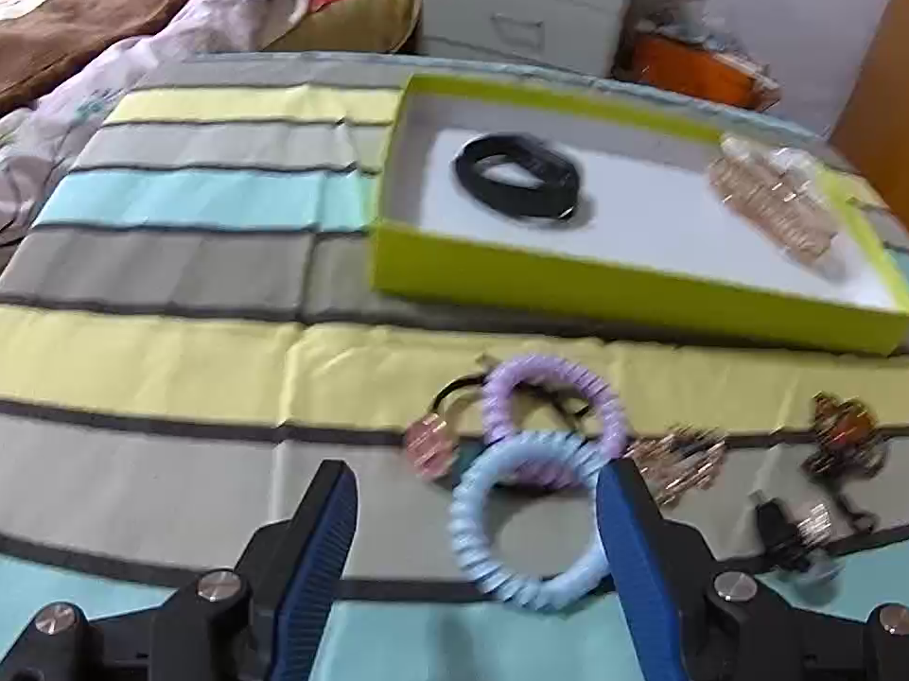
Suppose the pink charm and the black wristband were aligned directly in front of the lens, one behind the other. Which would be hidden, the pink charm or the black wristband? the black wristband
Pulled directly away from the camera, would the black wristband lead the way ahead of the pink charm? yes
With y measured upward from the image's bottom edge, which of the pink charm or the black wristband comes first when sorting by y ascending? the pink charm
